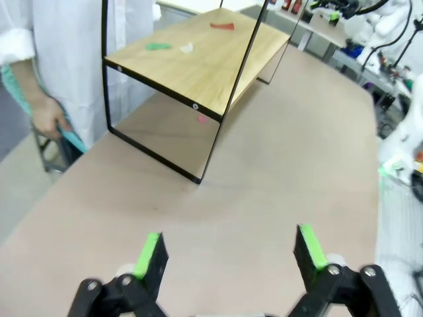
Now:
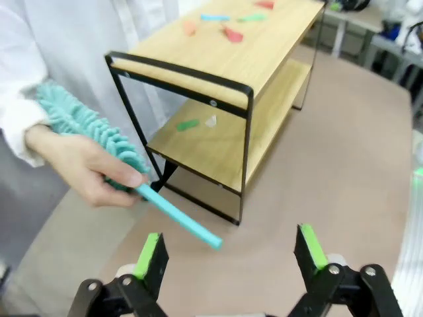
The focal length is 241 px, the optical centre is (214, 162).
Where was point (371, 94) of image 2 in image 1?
[336, 87]
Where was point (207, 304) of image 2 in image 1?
hidden
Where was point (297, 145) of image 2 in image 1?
[266, 113]
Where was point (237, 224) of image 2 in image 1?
[197, 182]
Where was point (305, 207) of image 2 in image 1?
[277, 174]
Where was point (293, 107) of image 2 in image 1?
[259, 79]
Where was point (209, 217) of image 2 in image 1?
[163, 171]
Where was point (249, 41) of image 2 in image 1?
out of view
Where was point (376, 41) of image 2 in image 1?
[338, 55]
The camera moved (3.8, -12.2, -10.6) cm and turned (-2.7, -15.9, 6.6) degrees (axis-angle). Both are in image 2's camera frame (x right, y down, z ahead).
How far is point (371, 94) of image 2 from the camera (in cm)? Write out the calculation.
Match in image 1: (336, 87)
Lens distortion: too large to triangulate
Depth by eye ≈ 72.0 cm
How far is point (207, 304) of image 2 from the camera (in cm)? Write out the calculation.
Match in image 1: hidden, so can't triangulate
Depth by eye ≈ 41.8 cm
